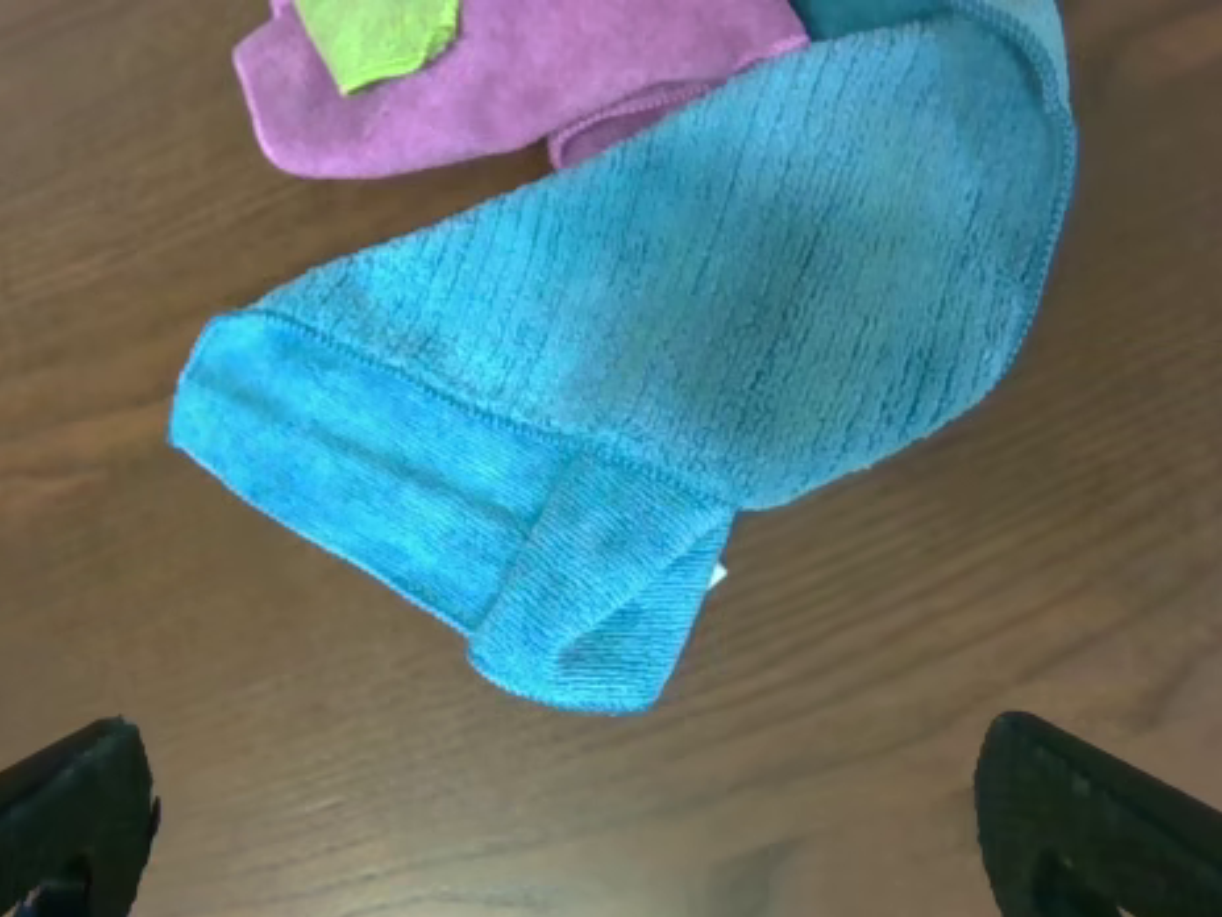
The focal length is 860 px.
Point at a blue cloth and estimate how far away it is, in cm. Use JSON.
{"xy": [578, 372], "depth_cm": 26.5}
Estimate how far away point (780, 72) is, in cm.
25.7
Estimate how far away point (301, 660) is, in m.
0.279
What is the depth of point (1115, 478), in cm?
24.5
